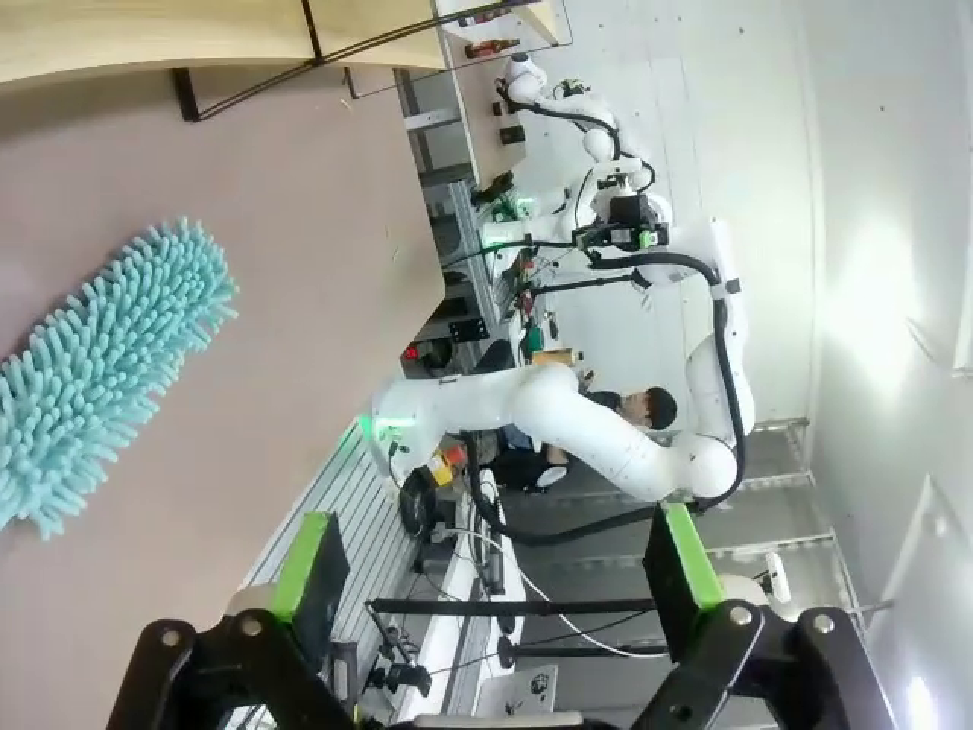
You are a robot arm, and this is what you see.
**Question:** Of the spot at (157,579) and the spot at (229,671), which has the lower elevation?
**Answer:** the spot at (157,579)

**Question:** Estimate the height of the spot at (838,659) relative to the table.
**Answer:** 421 mm

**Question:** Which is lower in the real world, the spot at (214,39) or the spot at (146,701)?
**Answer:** the spot at (214,39)

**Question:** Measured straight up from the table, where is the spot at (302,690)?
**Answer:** 328 mm

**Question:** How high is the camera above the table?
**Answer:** 385 mm

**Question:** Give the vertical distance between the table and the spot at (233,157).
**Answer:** 0 mm

